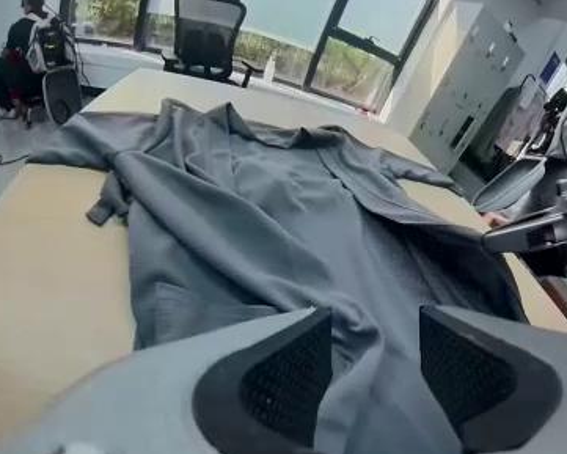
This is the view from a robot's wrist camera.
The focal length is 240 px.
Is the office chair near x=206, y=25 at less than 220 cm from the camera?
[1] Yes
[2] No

[1] Yes

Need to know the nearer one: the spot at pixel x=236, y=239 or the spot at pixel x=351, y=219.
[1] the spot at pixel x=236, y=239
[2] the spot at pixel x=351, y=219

[1] the spot at pixel x=236, y=239

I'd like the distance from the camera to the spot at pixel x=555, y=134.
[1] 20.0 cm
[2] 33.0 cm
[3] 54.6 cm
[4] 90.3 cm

[3] 54.6 cm

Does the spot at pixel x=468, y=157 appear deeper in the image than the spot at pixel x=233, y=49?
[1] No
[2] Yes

[2] Yes

